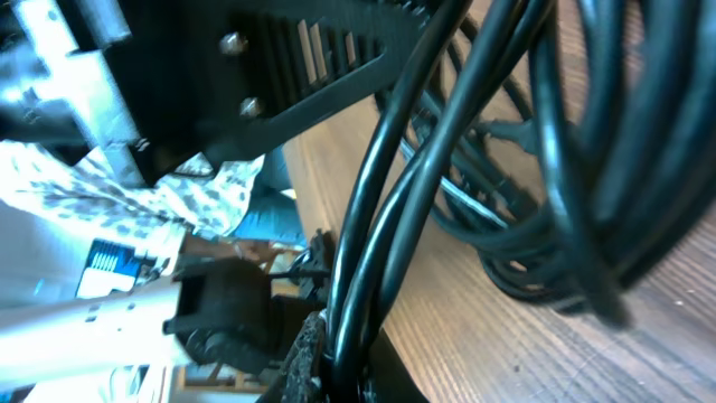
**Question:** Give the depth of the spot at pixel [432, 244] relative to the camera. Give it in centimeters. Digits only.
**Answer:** 32.1

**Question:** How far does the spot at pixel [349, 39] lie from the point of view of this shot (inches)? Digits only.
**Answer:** 4.5

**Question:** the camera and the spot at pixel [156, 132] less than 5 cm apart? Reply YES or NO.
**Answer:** NO

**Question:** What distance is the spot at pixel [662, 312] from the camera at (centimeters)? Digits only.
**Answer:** 17.0

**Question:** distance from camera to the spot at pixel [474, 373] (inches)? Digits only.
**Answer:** 9.7

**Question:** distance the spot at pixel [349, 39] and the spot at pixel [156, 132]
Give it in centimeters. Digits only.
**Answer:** 6.8

